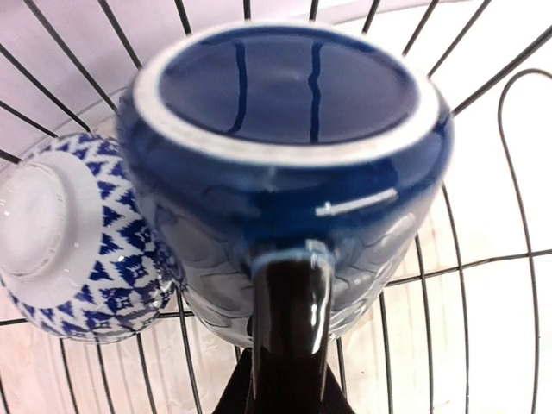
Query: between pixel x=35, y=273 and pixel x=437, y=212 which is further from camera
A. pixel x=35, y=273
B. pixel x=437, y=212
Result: B
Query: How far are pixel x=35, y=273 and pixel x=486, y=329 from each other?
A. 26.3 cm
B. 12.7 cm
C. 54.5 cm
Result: A
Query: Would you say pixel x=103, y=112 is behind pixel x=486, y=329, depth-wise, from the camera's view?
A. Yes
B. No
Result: A
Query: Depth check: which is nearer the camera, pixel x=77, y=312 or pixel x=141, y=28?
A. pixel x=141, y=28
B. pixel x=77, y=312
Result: B
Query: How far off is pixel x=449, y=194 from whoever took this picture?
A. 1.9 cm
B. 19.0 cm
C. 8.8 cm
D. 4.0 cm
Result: B
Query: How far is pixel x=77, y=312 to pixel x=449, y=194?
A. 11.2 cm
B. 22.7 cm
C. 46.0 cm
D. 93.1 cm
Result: B
